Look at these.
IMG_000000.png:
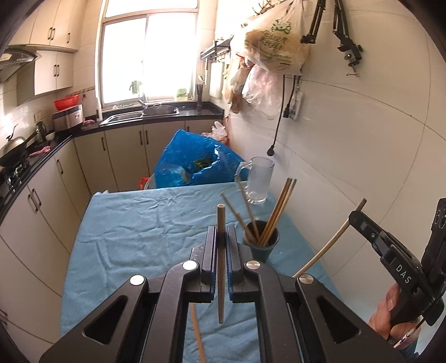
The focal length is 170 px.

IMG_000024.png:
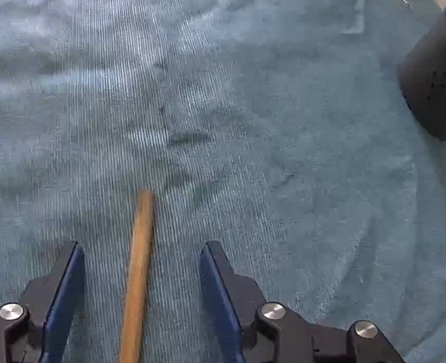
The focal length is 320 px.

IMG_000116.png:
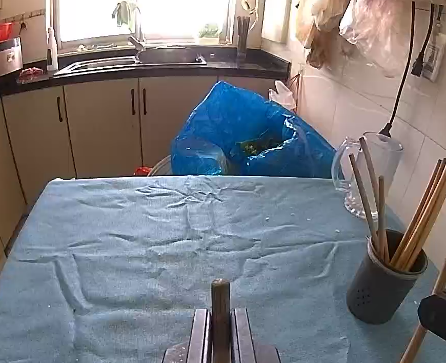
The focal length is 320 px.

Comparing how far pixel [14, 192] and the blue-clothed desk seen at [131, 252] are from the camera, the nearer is the blue-clothed desk seen at [131, 252].
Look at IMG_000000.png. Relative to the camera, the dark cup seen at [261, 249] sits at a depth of 337 millimeters.
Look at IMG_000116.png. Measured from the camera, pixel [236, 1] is 1717 millimeters away.
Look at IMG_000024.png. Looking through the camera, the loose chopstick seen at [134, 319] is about 112 millimeters away.
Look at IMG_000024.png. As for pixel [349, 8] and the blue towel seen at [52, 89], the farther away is pixel [349, 8].
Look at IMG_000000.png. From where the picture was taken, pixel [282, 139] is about 708 millimeters away.
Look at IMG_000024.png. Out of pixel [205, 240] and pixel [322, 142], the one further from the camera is pixel [322, 142].
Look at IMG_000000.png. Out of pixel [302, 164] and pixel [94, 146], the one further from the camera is pixel [94, 146].
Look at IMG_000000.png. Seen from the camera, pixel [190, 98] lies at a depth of 1774 millimeters.
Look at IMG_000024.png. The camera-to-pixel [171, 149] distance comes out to 143 millimeters.
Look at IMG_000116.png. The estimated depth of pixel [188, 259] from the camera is 427 millimeters.
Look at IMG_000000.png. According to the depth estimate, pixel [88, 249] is 357 millimeters from the camera.
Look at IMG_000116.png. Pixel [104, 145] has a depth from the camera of 1511 millimeters.
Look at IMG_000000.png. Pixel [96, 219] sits 450 millimeters from the camera.
